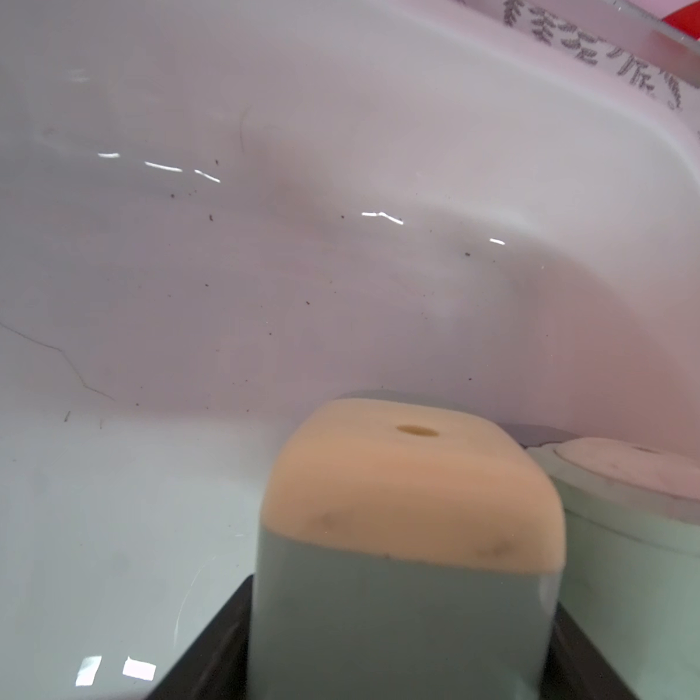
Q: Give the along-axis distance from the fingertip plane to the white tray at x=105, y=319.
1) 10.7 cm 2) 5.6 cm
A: 2) 5.6 cm
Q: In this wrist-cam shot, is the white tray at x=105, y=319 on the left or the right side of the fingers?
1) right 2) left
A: 2) left
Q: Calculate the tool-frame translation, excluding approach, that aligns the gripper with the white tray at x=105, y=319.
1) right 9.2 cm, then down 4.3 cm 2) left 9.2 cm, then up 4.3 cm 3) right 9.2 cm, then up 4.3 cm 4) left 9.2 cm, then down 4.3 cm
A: 2) left 9.2 cm, then up 4.3 cm
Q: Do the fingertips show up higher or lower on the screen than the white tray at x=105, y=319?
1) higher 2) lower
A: 2) lower
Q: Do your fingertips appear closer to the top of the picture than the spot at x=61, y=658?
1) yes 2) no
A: 1) yes
